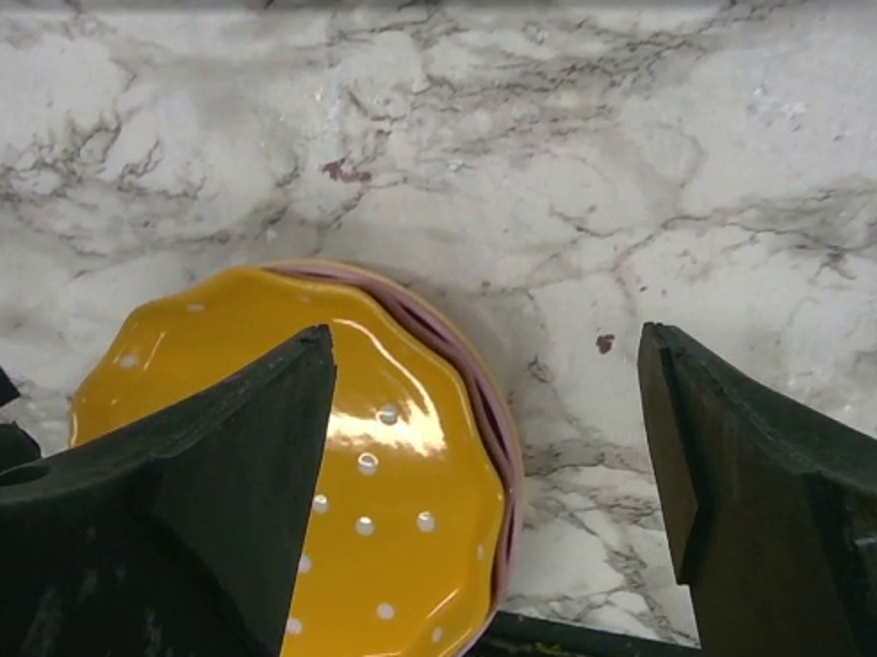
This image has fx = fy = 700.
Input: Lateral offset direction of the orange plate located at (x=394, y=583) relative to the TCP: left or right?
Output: left
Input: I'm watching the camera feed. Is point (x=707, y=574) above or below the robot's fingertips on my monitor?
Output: below
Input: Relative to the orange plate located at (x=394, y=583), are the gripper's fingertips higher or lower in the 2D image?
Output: higher
